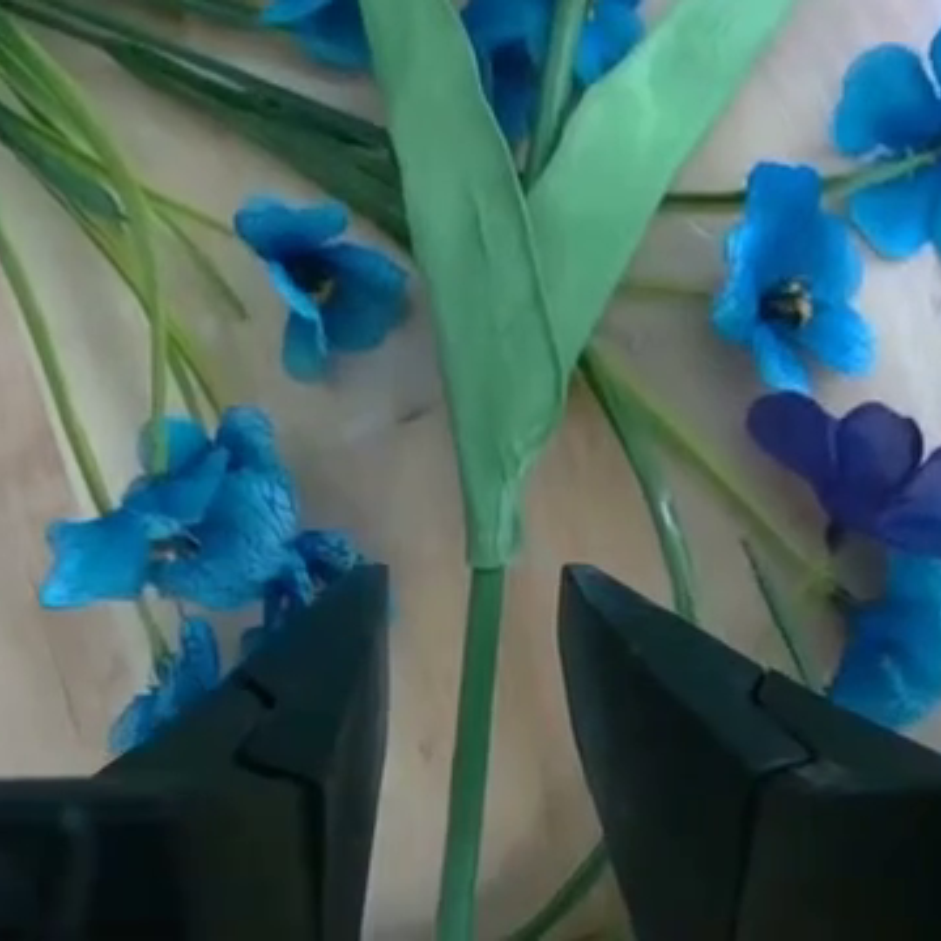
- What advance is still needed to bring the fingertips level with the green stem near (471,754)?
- Something like 7 millimetres.
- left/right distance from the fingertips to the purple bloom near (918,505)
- About 59 millimetres to the right.
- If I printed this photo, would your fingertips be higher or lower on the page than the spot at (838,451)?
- In the photo, the fingertips appear lower than the spot at (838,451).
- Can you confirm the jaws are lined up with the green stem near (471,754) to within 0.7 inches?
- no
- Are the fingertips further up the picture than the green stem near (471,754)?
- Yes.
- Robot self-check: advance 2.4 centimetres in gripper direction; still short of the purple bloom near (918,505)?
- no
